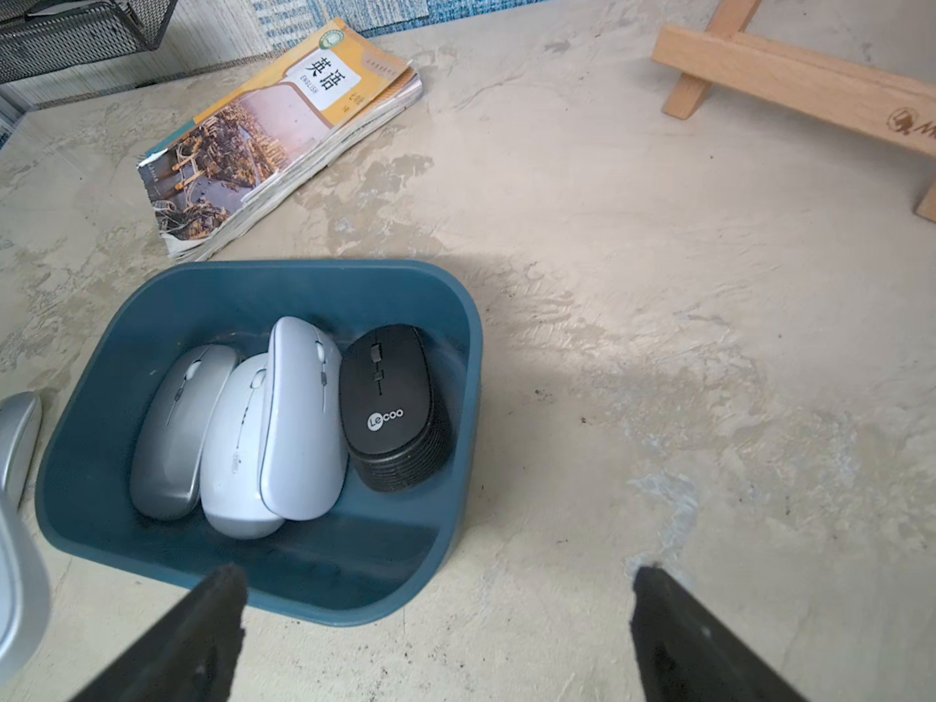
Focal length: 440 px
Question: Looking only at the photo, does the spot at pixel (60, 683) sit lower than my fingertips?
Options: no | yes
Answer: yes

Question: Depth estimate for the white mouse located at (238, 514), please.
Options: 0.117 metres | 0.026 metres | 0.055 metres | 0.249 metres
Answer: 0.249 metres

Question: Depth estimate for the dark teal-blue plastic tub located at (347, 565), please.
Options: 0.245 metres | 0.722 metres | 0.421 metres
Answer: 0.245 metres

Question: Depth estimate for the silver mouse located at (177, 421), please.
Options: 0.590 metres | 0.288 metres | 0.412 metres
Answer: 0.288 metres

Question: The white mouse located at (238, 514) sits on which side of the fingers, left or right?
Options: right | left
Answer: left

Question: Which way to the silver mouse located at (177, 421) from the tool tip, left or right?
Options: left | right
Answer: left

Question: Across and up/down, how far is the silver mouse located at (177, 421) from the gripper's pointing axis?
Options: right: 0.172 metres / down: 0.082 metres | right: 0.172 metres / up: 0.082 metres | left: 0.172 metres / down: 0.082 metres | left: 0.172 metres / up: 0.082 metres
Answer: left: 0.172 metres / down: 0.082 metres

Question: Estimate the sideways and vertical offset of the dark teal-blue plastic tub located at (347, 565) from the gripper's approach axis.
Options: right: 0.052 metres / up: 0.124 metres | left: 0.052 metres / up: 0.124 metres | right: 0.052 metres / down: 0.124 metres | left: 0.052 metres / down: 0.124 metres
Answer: left: 0.052 metres / down: 0.124 metres

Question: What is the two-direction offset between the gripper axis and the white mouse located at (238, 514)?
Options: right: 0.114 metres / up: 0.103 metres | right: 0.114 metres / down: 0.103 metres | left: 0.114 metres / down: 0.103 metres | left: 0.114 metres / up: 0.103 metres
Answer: left: 0.114 metres / down: 0.103 metres

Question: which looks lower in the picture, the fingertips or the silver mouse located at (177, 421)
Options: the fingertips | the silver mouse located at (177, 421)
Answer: the fingertips

